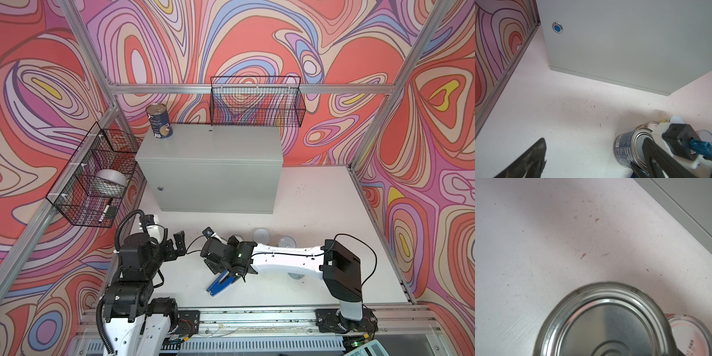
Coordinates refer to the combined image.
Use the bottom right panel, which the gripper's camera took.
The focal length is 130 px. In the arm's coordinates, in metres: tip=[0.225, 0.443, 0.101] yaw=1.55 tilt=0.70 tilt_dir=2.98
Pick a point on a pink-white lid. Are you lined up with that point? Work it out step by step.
Pink-white lid: at (690, 339)
Going straight down, the gripper lands at: (606, 352)
Gap right in the picture: about 0.083 m
Gap up in the picture: about 0.004 m
Picture right, in the arm's axes = (cos(yaw), sin(yaw)) = (cos(1.55), sin(1.55)) = (0.021, 1.000)
Picture up, in the arm's axes = (-sin(yaw), cos(yaw)) = (-1.000, 0.021)
Move = gap right * picture right + gap up * picture up = 0.083 * (0.021, 1.000) + 0.004 * (-1.000, 0.021) = (-0.002, 0.083) m
Target = tip + move = (0.225, 0.443) + (-0.002, 0.083) = (0.223, 0.526) m
Distance to move = sqrt((-0.002)^2 + 0.083^2) = 0.083 m
Lined up (within 0.02 m)? 0.083 >= 0.02, so no
